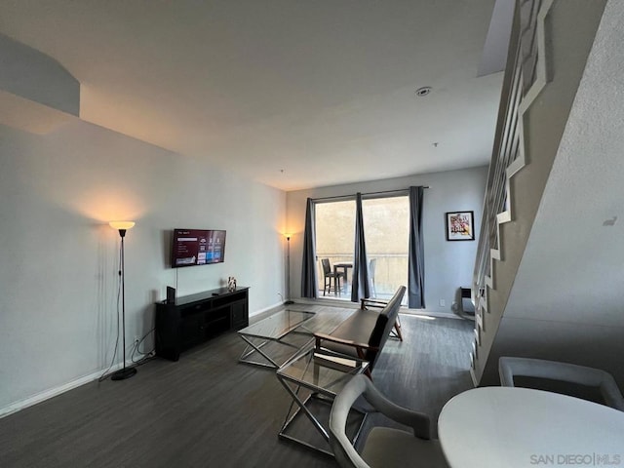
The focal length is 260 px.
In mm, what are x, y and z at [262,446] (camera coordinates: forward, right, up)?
(1759, -339, -1458)

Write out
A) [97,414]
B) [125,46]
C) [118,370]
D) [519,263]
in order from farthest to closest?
[118,370] → [97,414] → [125,46] → [519,263]

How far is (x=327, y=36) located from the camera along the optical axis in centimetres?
159

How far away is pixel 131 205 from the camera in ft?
9.93

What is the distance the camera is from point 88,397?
232 cm

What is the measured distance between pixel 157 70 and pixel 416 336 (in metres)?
4.20

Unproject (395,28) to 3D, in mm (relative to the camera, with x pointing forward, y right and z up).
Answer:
(1539, 502, 1235)

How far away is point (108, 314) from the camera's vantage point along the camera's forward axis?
2781 mm

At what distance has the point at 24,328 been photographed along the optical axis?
2203mm

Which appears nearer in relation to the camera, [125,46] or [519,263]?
[519,263]

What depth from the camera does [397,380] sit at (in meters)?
2.56

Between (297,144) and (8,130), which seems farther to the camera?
(297,144)

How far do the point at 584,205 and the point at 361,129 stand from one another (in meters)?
2.28

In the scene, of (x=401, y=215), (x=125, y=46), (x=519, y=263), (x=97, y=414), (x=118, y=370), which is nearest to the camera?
(x=519, y=263)

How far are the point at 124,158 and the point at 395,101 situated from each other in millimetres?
3020

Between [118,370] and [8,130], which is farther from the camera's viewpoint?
[118,370]

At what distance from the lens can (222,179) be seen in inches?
169

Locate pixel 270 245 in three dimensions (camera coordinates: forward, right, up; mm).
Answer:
(5520, -894, -242)

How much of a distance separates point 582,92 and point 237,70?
193 centimetres

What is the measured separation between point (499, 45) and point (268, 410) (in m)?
3.30

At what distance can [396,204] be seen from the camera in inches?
219

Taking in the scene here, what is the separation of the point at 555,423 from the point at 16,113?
368 cm

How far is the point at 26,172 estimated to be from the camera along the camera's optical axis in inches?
88.4
